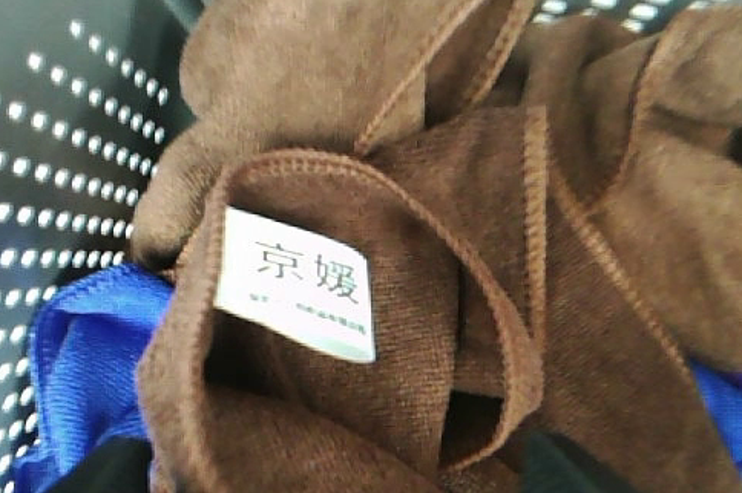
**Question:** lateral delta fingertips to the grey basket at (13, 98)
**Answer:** Roughly 6.0 cm to the left for the grey basket at (13, 98).

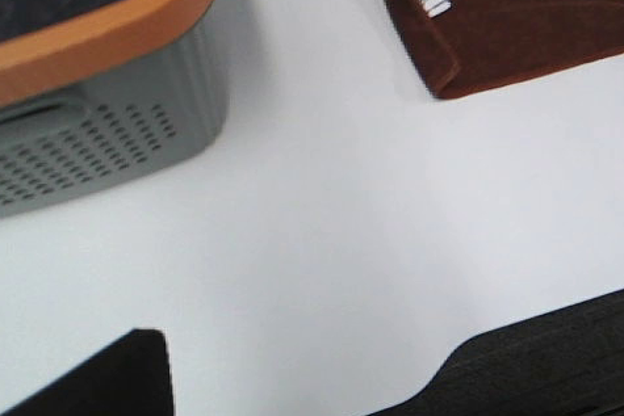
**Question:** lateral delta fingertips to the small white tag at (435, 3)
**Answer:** Roughly 3.0 cm to the right for the small white tag at (435, 3).

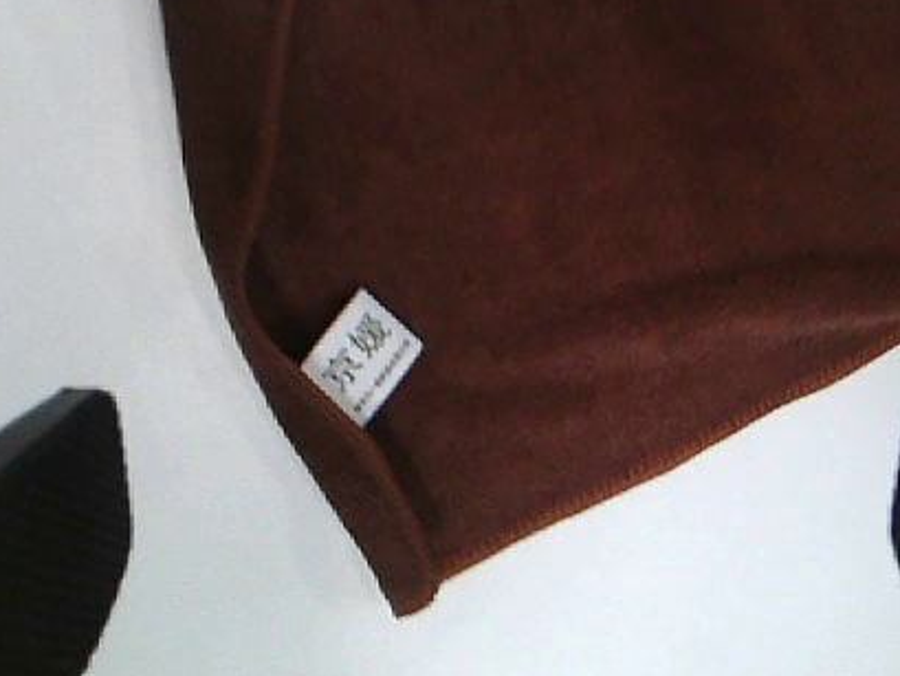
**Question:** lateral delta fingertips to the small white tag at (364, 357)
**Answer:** Roughly 4.2 cm to the left for the small white tag at (364, 357).

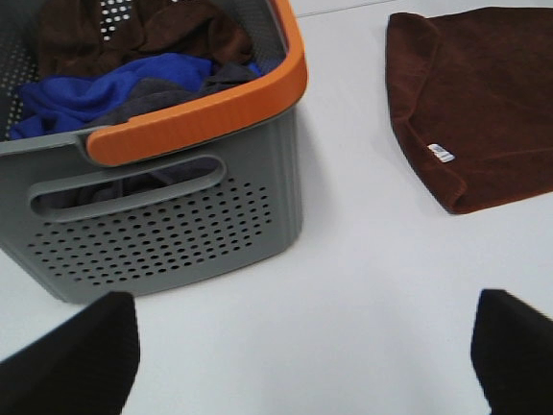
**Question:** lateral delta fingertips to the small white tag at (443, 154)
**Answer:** Roughly 15.1 cm to the right for the small white tag at (443, 154).

